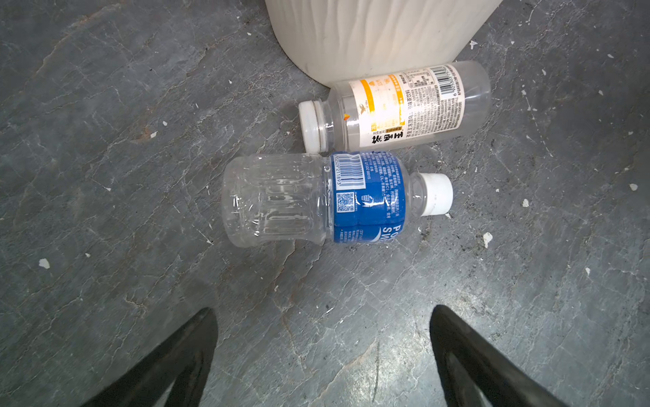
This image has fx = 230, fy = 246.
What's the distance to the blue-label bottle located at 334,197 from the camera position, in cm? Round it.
14
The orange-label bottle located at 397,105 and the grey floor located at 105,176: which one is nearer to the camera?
orange-label bottle
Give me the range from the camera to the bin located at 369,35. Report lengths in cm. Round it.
16
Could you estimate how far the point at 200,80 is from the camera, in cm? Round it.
23
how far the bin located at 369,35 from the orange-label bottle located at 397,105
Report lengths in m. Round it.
0.05
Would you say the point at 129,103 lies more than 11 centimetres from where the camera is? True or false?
True.
